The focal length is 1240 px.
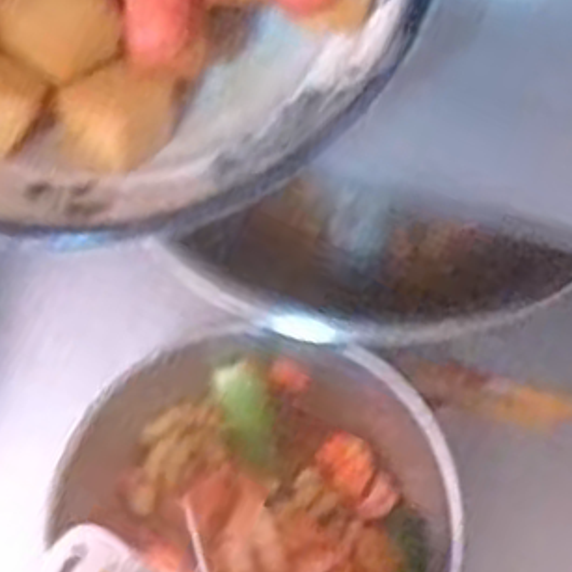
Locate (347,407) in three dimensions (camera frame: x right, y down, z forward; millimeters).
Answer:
(31, 60, 630)

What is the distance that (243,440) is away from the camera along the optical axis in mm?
633

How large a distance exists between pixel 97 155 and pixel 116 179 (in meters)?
0.011

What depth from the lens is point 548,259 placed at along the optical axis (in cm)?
62.5

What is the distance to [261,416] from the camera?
24.85 inches

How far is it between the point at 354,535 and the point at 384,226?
0.519 ft

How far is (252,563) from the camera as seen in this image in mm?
597

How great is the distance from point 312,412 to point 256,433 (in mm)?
30

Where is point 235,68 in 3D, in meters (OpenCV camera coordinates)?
(-0.017, -0.073, 0.415)

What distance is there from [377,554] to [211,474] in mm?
90

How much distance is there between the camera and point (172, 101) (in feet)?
1.282

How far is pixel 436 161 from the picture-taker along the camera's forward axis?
2.129ft

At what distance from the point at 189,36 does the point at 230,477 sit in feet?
0.987

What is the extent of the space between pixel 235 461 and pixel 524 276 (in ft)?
0.566

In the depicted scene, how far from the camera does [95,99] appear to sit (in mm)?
387

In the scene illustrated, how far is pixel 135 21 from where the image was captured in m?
0.356

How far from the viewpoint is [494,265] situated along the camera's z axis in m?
0.638

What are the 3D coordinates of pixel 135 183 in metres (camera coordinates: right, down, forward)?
(-0.046, -0.031, 0.381)
